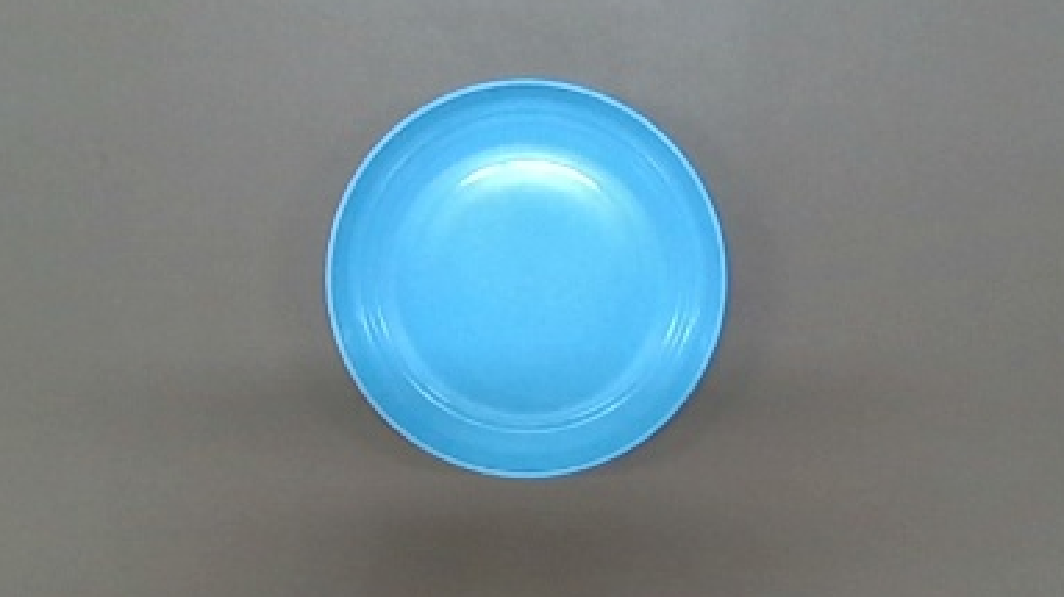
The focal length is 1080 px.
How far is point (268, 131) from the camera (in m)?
0.548
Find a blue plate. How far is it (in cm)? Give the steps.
Pixel: (526, 262)
Edge pixels: (329, 279), (726, 279)
Span in the image = 726 − 329 = 397 px
Real span ≈ 19.7 cm
Distance from the camera = focal length × real span / span in the image = 1080 × 19.7 / 397 = 53.6 cm
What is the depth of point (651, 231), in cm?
54.2
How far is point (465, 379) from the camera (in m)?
0.556
